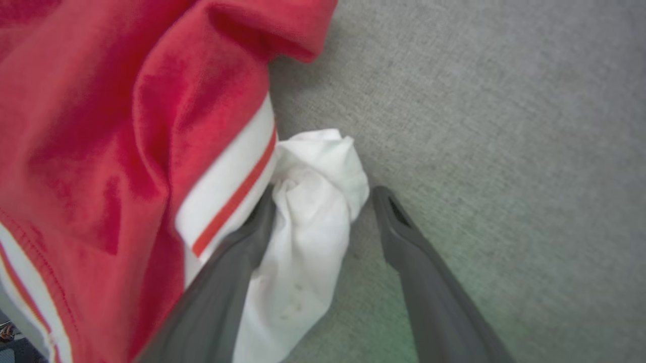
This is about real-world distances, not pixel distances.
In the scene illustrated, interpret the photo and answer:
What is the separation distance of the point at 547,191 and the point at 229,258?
12.1cm

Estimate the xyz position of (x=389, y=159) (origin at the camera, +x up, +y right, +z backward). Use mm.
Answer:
(8, 26, -96)

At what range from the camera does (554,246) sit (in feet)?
0.307

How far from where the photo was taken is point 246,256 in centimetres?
7.7

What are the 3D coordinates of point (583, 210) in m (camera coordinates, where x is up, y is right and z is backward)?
(-0.013, 0.105, -0.095)

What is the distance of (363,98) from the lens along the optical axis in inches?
3.89

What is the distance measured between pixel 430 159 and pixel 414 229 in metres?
0.031

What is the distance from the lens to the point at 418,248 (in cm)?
7.4

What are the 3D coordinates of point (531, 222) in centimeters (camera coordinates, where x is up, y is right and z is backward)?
(-1.7, 8.2, -9.4)

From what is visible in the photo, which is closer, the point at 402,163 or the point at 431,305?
the point at 431,305

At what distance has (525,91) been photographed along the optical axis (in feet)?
0.326

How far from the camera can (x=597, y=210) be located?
0.311 feet

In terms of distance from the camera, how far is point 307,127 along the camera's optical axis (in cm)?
9.8

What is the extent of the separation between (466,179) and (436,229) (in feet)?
0.075

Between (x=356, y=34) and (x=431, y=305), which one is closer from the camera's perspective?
(x=431, y=305)

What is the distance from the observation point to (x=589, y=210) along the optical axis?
9.5 centimetres

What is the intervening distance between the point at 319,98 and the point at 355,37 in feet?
0.099

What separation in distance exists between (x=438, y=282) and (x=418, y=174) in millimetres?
43

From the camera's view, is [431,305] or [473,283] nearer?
[431,305]

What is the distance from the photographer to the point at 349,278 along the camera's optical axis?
9.7 cm
